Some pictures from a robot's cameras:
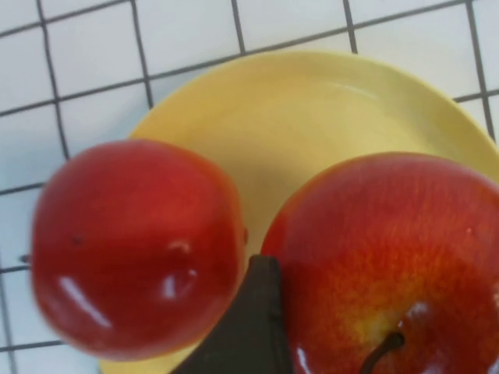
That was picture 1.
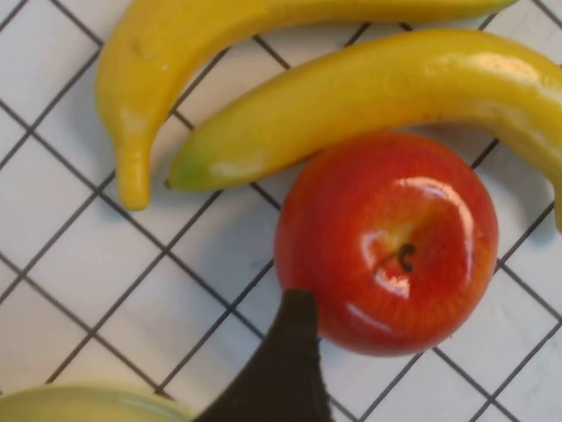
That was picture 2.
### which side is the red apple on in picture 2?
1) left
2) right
2

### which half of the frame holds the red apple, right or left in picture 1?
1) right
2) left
2

